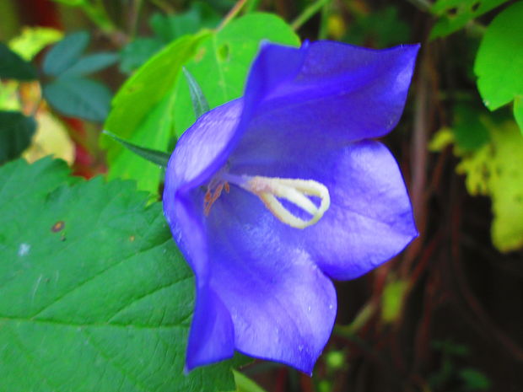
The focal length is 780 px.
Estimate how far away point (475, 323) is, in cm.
16.9
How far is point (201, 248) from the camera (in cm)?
8.4
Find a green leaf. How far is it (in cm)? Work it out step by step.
Pixel: (148, 113)
Endpoints: (122, 177), (181, 37)
Apparent size = sqrt((181 - 122)^2 + (177 - 37)^2) = 152 px
Physical size: about 2.5 cm
Depth = focal length * physical size / apparent size = 780 * 2.5 / 152 = 12.8 cm
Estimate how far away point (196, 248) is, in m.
0.084
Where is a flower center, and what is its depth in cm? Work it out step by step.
Pixel: (274, 194)
Endpoints: (208, 185), (330, 204)
Apparent size = sqrt((330 - 208)^2 + (204 - 185)^2) = 123 px
Physical size: about 1.6 cm
Depth = focal length * physical size / apparent size = 780 * 1.6 / 123 = 10.1 cm
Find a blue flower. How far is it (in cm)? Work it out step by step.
Pixel: (290, 198)
Endpoints: (224, 357), (351, 46)
Apparent size = sqrt((351 - 224)^2 + (357 - 46)^2) = 336 px
Physical size: about 4.2 cm
Depth = focal length * physical size / apparent size = 780 * 4.2 / 336 = 9.8 cm
